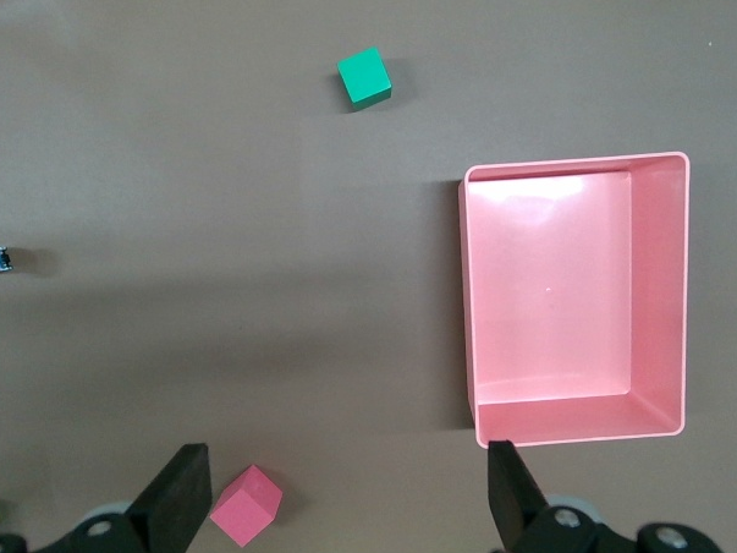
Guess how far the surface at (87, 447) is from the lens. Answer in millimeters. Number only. 668
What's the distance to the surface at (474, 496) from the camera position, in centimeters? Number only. 66.0
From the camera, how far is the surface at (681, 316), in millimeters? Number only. 517
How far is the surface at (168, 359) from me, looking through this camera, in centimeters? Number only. 64.5
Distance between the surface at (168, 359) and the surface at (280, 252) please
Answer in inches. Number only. 8.4
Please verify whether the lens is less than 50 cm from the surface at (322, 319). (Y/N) N.
